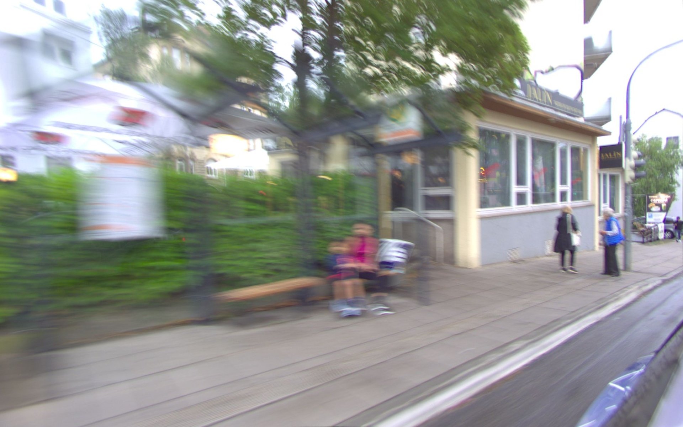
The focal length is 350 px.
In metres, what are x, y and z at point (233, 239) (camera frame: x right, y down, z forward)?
(-1.31, 0.37, 4.51)

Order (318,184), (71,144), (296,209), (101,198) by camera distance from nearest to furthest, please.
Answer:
1. (101,198)
2. (296,209)
3. (318,184)
4. (71,144)

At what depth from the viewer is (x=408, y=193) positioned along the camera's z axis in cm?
986

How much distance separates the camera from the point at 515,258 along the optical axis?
33.2ft

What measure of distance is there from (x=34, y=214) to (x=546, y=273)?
9.55 m

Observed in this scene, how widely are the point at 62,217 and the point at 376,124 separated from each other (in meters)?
3.36

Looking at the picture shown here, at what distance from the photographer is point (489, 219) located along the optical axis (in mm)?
9198

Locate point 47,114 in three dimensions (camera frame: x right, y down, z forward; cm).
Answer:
(-514, -162, 627)

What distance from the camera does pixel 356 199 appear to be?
5964mm

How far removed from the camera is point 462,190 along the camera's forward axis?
863 cm

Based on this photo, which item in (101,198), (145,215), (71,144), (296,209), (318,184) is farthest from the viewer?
(71,144)

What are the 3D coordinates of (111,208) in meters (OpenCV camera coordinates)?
(-2.28, -0.01, 3.58)

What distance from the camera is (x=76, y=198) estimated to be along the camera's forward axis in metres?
3.65

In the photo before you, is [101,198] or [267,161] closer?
[101,198]

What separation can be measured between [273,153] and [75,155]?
18.2 ft

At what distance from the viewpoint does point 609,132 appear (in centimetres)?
1430

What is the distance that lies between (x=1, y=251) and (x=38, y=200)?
0.55 m

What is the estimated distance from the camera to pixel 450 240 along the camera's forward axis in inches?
349

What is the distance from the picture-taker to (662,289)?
23.6 ft

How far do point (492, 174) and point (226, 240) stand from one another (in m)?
8.40

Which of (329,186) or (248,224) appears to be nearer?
(248,224)

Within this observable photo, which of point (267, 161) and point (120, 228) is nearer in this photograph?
point (120, 228)

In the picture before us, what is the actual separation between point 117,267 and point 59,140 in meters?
6.51
